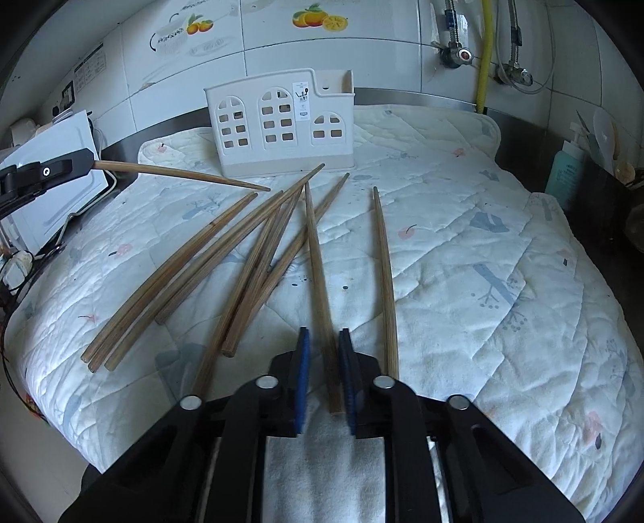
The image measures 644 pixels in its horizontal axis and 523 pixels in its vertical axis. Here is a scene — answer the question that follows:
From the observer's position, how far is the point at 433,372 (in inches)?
4.27

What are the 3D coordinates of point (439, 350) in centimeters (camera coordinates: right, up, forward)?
(6.3, -4.1, 11.7)

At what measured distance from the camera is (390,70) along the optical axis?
0.32 meters

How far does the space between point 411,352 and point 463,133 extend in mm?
439

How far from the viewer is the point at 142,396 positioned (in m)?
0.10

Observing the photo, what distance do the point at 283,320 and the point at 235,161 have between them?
26.3 cm

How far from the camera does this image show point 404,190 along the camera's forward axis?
0.26 m

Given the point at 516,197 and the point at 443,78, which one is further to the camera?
the point at 443,78

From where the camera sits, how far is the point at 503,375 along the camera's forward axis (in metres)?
0.10

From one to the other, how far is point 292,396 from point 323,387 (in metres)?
0.04

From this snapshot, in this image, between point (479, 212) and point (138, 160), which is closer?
point (479, 212)

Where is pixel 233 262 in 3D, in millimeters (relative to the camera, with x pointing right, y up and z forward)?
(-67, 8, 180)

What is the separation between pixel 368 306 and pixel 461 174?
0.29 metres

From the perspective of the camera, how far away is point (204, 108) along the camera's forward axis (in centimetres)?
38.2

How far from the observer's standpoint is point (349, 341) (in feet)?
0.35

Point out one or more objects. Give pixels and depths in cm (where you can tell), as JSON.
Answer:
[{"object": "holder", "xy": [282, 125], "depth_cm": 26.6}, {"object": "white appliance", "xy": [67, 143]}, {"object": "mat", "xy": [463, 250], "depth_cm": 17.5}]

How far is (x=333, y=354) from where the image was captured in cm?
11.9

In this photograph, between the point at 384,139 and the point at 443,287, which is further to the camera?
the point at 384,139
